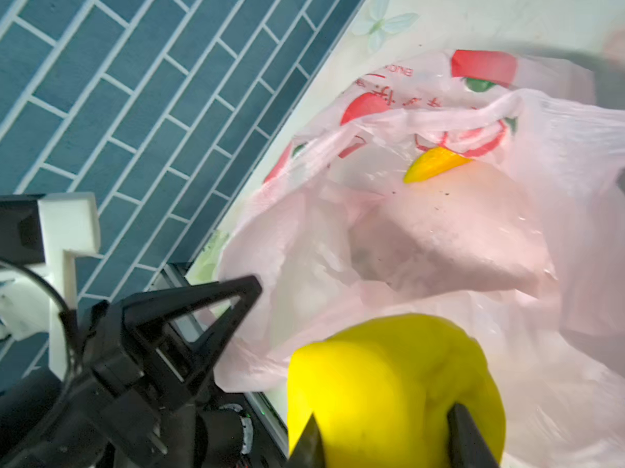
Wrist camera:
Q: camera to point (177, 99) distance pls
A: 544mm
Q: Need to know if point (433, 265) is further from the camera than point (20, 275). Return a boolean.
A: True
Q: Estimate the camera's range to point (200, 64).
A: 538mm
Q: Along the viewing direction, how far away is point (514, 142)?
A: 209mm
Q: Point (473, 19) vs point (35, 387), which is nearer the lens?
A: Point (35, 387)
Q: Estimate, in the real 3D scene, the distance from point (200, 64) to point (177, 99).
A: 58mm
